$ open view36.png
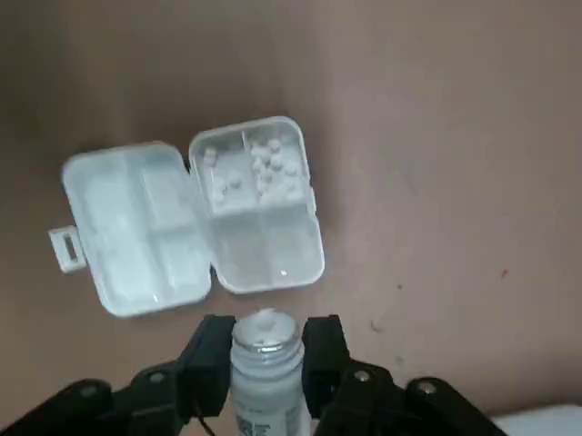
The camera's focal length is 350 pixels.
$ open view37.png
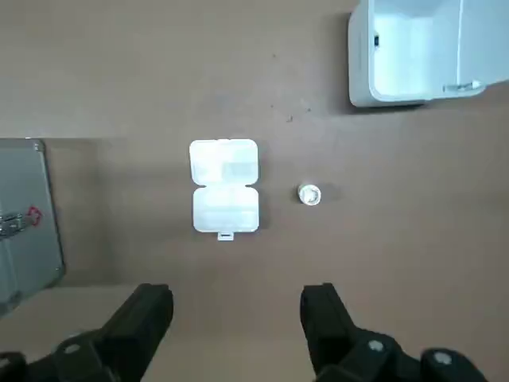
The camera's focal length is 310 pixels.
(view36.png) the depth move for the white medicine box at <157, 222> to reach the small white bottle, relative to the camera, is closer
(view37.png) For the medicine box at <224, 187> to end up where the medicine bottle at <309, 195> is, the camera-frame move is 13.7 cm to the right, 1.3 cm down and 3.0 cm back.
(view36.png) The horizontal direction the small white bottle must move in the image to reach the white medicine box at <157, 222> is left.
